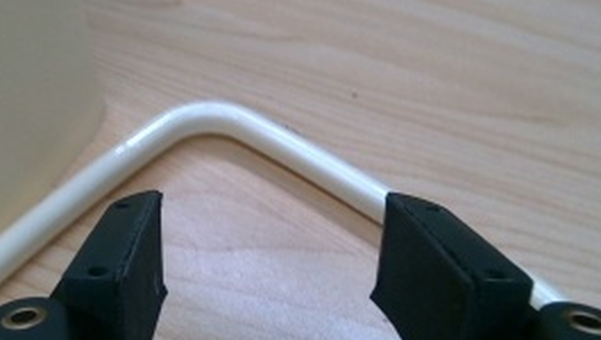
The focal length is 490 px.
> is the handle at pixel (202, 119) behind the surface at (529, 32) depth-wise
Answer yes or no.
no
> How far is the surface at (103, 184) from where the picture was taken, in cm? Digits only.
16.4
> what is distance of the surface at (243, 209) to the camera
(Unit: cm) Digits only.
17.4
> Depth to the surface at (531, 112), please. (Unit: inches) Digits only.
8.6
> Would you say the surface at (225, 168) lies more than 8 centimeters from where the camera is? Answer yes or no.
yes
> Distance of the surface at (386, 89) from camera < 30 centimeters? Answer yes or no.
yes
